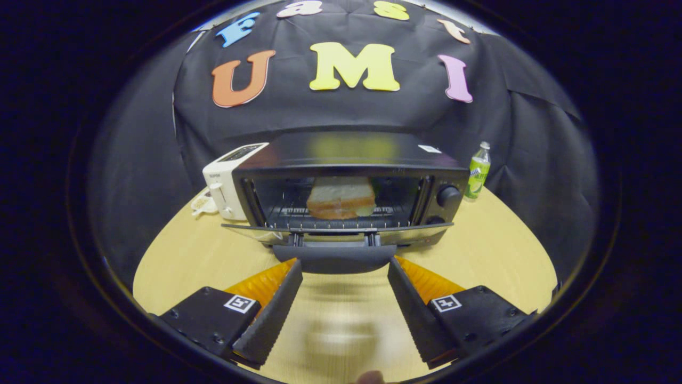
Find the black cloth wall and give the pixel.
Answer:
(533, 138)

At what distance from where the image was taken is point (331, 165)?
19.6 centimetres

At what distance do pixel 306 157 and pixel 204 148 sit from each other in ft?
2.262

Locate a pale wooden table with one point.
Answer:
(495,251)

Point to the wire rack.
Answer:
(298, 211)

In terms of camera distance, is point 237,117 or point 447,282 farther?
point 237,117

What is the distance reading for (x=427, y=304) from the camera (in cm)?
6.8

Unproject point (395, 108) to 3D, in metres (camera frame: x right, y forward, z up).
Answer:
(0.192, 0.563, 0.383)

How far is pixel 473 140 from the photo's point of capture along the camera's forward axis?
62.6cm

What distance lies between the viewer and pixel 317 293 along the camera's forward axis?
219 mm

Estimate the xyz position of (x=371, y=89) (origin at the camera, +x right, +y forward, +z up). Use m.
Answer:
(0.098, 0.528, 0.455)

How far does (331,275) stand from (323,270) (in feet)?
0.386

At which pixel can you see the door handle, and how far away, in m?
[334,258], 0.147 m

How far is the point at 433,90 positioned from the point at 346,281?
806mm

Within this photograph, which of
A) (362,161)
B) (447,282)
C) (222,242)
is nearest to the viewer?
(447,282)

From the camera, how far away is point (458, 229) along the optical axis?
32.7cm

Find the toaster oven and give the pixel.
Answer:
(346,186)

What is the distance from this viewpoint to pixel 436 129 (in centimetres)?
60.7

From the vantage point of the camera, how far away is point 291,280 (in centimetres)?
11.1

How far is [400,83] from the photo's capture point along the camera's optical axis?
1.692 feet

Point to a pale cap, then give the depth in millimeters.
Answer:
(485, 145), 336 millimeters

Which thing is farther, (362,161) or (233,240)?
(233,240)

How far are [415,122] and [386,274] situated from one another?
0.628 m
